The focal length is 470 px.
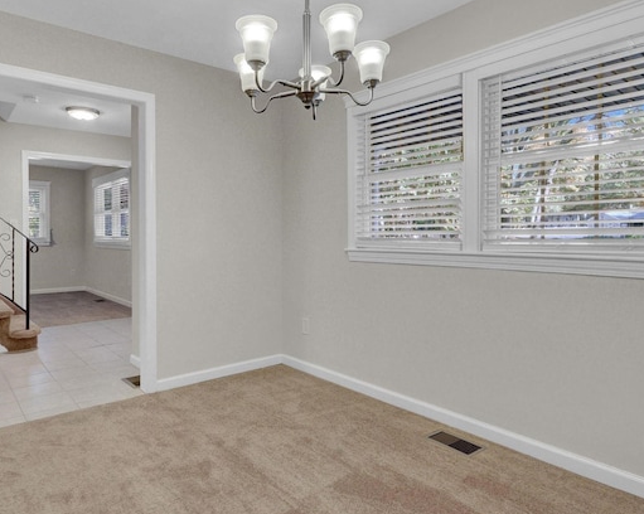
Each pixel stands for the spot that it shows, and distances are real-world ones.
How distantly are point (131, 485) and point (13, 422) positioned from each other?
4.05 ft

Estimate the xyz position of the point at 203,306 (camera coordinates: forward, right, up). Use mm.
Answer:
(3720, -950, -396)

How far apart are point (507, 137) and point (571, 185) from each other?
445 millimetres

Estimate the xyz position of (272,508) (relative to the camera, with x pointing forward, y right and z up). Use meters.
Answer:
(2.08, -0.22, -1.09)

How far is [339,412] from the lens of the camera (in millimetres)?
3156

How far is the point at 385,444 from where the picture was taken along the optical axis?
271 cm

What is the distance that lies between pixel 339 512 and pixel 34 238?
886 centimetres

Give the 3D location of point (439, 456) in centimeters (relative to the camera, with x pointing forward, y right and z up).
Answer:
(258, 62, -106)

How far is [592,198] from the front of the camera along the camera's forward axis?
7.71ft

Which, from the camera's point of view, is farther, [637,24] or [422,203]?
[422,203]

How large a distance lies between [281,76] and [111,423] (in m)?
2.98

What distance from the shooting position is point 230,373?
3.88 m

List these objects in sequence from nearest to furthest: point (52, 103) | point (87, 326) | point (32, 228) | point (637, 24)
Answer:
point (637, 24), point (52, 103), point (87, 326), point (32, 228)

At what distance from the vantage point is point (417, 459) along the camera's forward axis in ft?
8.35

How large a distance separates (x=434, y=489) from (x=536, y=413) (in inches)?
29.0

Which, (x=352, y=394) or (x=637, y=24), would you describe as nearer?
(x=637, y=24)

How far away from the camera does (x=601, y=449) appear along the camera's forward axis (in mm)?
2366

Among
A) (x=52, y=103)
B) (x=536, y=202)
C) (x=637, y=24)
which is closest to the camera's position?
(x=637, y=24)

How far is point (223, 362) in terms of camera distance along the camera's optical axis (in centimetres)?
386

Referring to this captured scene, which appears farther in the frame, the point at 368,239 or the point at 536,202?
the point at 368,239

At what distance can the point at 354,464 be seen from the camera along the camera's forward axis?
2.48 m

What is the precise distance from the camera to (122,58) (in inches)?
128

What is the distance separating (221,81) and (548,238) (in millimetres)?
2701
